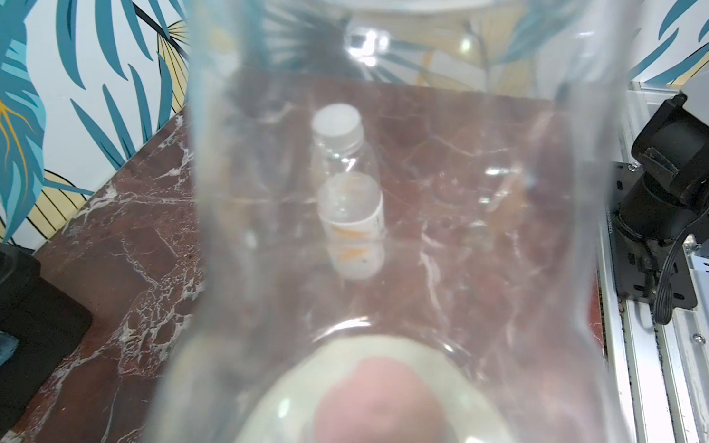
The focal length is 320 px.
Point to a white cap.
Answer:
(336,125)

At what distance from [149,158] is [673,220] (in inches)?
28.57

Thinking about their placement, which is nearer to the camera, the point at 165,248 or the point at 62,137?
the point at 165,248

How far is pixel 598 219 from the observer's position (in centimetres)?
39.2

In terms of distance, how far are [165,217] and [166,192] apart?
1.94 inches

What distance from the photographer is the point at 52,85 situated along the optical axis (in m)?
0.49

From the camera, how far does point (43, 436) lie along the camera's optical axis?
320 millimetres

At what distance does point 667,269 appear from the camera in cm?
31.9

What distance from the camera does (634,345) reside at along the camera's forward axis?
0.989 ft

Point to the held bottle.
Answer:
(387,76)

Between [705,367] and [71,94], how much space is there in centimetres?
85.0

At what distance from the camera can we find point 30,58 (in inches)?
18.33

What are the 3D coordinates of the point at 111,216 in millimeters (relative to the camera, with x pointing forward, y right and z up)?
(490, -353, 5)

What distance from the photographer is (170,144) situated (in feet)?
1.91

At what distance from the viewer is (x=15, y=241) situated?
18.67 inches

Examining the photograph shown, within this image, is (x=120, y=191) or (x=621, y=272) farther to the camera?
(x=120, y=191)

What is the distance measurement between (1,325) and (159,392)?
0.14 meters

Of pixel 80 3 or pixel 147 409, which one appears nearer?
pixel 147 409

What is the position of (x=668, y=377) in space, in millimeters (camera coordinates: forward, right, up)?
(282, 301, -141)
